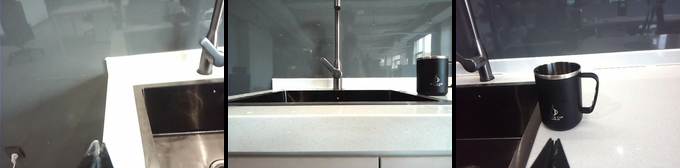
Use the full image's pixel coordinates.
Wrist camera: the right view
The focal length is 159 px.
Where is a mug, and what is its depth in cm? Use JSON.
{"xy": [558, 95], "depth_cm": 25.8}
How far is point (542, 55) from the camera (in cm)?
61.4
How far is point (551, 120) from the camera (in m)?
0.282
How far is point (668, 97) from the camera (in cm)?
38.3
